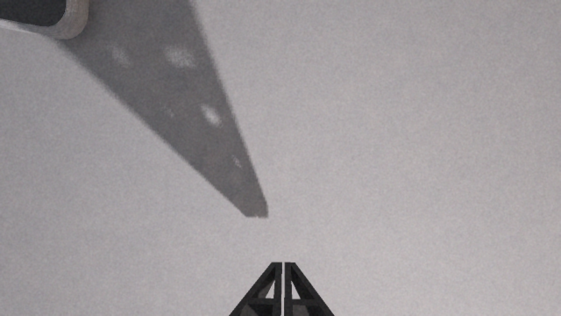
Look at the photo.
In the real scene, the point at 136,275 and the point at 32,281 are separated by 4.9 centimeters, point to point.
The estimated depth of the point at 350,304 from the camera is 10.0 centimeters.
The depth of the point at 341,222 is 9.5 centimeters.
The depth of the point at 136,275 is 10.3 centimeters.
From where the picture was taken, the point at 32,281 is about 10.6 centimeters away.
